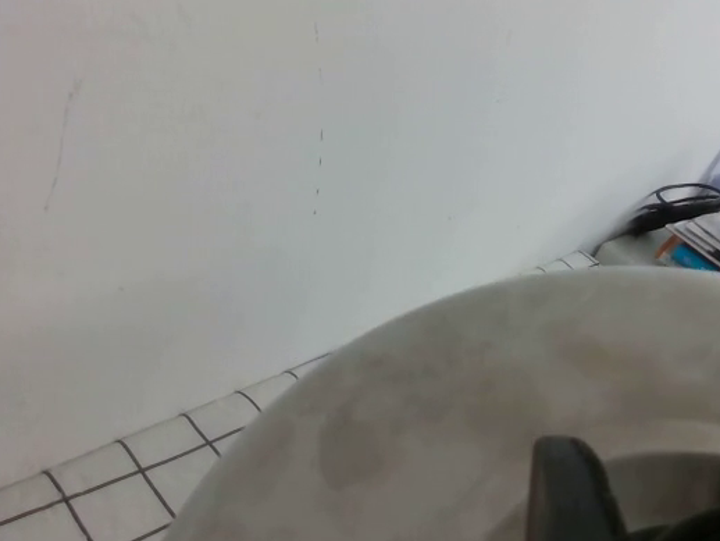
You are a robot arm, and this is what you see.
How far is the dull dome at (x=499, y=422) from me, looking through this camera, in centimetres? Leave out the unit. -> 16.1
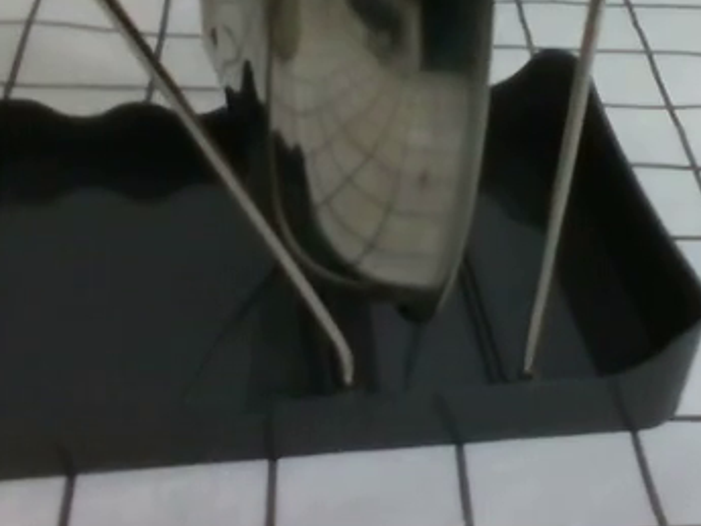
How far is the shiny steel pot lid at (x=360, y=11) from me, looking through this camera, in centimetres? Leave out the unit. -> 22.3
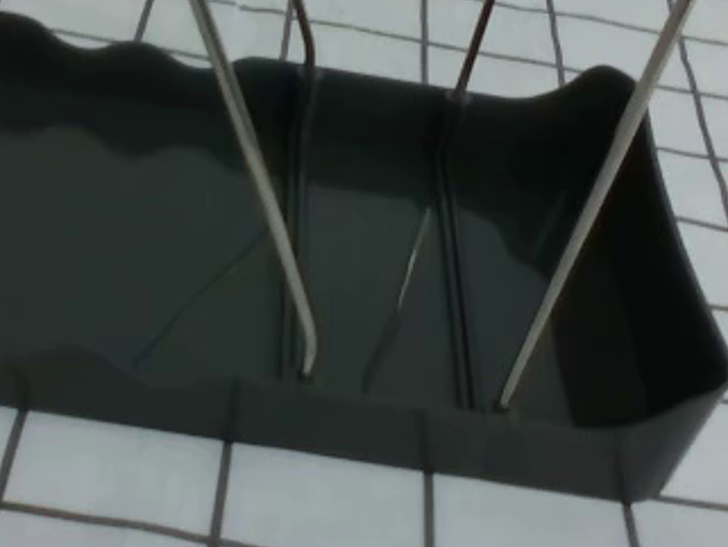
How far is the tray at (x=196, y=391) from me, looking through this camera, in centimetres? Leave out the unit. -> 31.9
